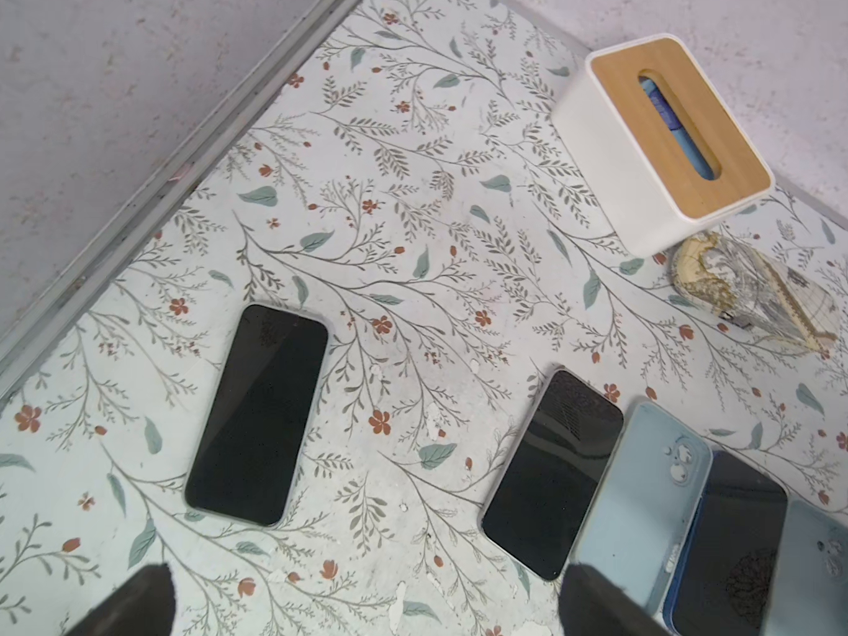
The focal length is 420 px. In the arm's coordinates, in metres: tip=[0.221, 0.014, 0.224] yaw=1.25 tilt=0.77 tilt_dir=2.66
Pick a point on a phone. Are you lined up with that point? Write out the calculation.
Phone: at (251, 442)
Going straight down, the gripper lands at: (328, 516)
Offset right in the image ≈ -0.056 m
Offset up in the image ≈ 0.048 m
Image right, in the arm's axes = (cos(yaw), sin(yaw)) = (cos(1.25), sin(1.25)) = (0.315, 0.949)
Image up, in the arm's axes = (-sin(yaw), cos(yaw)) = (-0.949, 0.315)
Move = offset right × image right + offset up × image up = -0.056 × (0.315, 0.949) + 0.048 × (-0.949, 0.315) = (-0.063, -0.038) m
Goal = tip + move = (0.221, 0.014) + (-0.063, -0.038) = (0.158, -0.024) m
Distance to move = √((-0.063)² + (-0.038)²) = 0.074 m
Lined up (within 0.02 m)? 0.074 ≥ 0.02, so no
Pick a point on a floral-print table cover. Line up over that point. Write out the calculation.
Floral-print table cover: at (400, 207)
Going straight down, the gripper lands at: (328, 516)
Offset right in the image ≈ 0.058 m
Offset up in the image ≈ 0.246 m
Image right, in the arm's axes = (cos(yaw), sin(yaw)) = (cos(1.25), sin(1.25)) = (0.315, 0.949)
Image up, in the arm's axes = (-sin(yaw), cos(yaw)) = (-0.949, 0.315)
Move = offset right × image right + offset up × image up = 0.058 × (0.315, 0.949) + 0.246 × (-0.949, 0.315) = (-0.215, 0.133) m
Goal = tip + move = (0.221, 0.014) + (-0.215, 0.133) = (0.006, 0.147) m
Distance to move = √((-0.215)² + 0.133²) = 0.253 m
Lined up already (within 0.02 m)? 0.253 ≥ 0.02, so no
